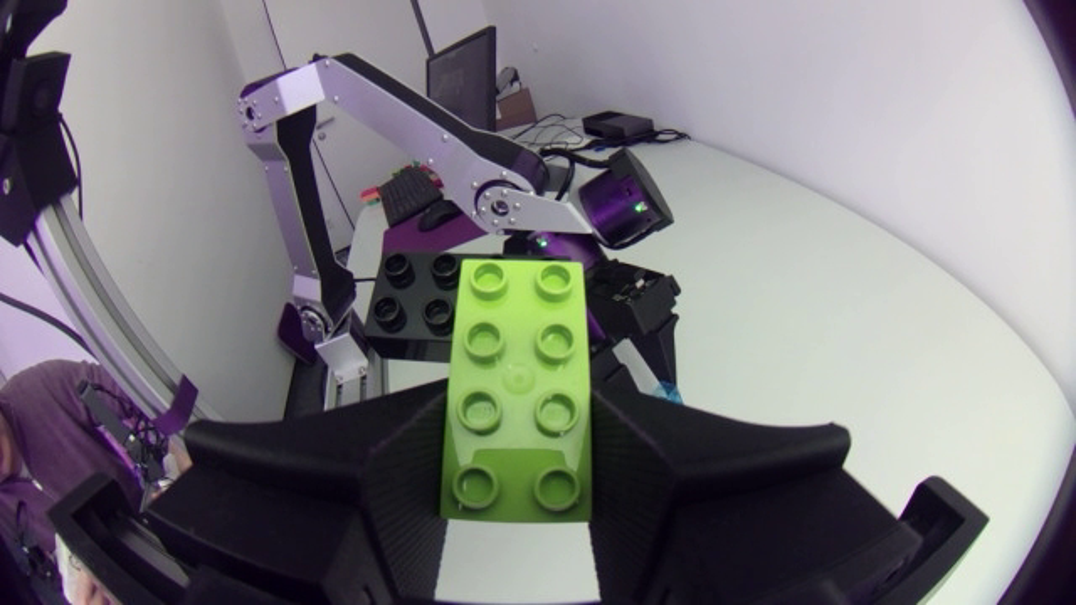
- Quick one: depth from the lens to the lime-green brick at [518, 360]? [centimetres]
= 9.3
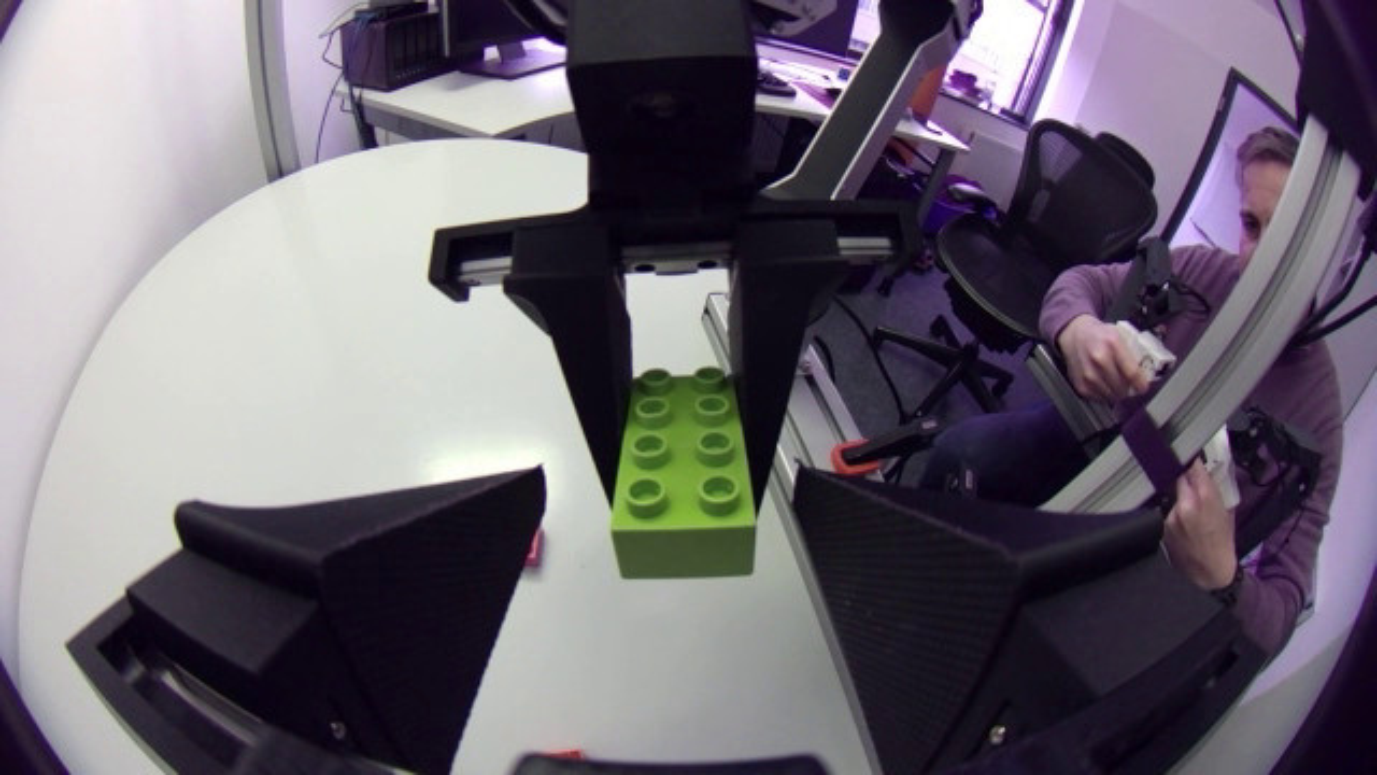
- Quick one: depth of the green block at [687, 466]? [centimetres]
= 11.4
